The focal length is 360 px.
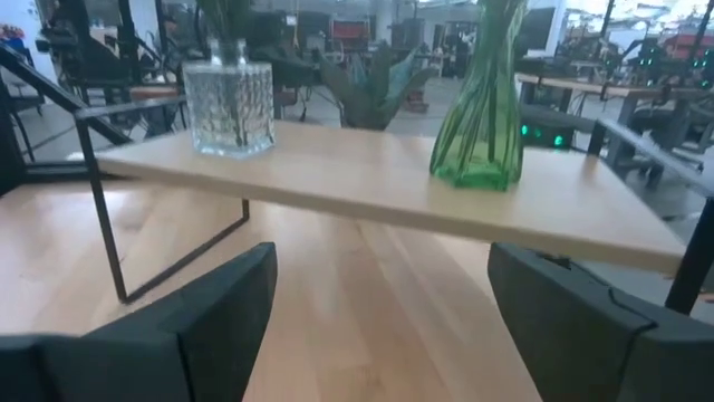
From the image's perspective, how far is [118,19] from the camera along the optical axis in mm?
1702

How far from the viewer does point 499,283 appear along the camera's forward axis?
0.354 feet

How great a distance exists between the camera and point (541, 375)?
3.49 inches

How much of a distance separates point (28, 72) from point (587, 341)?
0.739 meters

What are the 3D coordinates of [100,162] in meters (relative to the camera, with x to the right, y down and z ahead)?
(-0.204, -0.030, 0.287)

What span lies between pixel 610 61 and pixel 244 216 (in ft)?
11.797

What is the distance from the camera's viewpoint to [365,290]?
0.387 meters

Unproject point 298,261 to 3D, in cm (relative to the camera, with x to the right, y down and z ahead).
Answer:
(-6.8, 7.2, 42.9)

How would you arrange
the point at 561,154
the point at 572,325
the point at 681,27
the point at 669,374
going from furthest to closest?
the point at 681,27 → the point at 561,154 → the point at 572,325 → the point at 669,374

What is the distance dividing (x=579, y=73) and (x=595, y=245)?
3.642 m

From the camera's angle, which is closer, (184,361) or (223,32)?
(184,361)

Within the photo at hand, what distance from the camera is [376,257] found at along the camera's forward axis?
0.448 m

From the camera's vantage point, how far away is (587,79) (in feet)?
9.991

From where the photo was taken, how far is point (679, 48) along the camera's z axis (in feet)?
9.315

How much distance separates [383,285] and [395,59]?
0.321 metres

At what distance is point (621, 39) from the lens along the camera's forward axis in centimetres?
298.0

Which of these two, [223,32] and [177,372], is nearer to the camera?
[177,372]

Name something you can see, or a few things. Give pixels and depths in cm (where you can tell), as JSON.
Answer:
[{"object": "clear glass vase", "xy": [229, 106]}, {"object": "green vace", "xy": [481, 101], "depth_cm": 24.7}]
